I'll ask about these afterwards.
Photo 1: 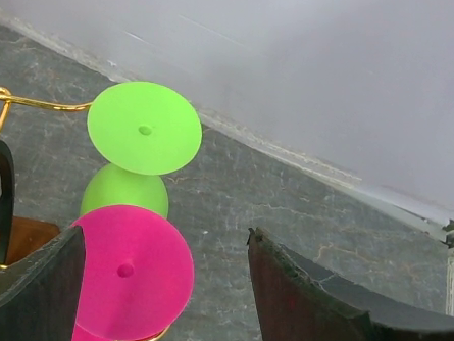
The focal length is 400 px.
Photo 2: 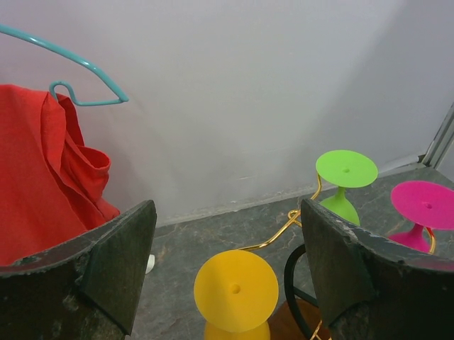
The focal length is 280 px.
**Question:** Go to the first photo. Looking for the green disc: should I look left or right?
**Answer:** Left.

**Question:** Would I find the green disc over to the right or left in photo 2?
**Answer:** Right.

